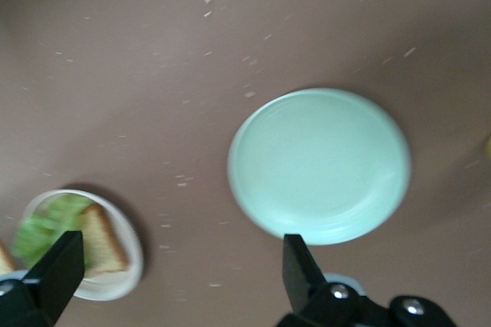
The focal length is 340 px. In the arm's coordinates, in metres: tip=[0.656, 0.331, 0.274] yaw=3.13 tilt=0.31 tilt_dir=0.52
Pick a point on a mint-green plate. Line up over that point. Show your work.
Mint-green plate: pixel (320, 158)
Where the gripper would land: (255, 110)
Offset right in the picture ~ 0.077 m
Offset up in the picture ~ -0.061 m
Picture right, in the arm's axes = (cos(yaw), sin(yaw)) = (cos(3.13), sin(3.13)) = (-1.000, 0.012)
Picture up, in the arm's axes = (-sin(yaw), cos(yaw)) = (-0.012, -1.000)
Move = offset right * picture right + offset up * picture up = 0.077 * (-1.000, 0.012) + (-0.061) * (-0.012, -1.000) = (-0.076, 0.062) m
Target = tip + move = (0.656, 0.331) + (-0.076, 0.062) = (0.580, 0.393) m
Distance to move = sqrt((-0.076)**2 + 0.062**2) = 0.098 m
Lined up already (within 0.02 m)? 0.098 >= 0.02, so no
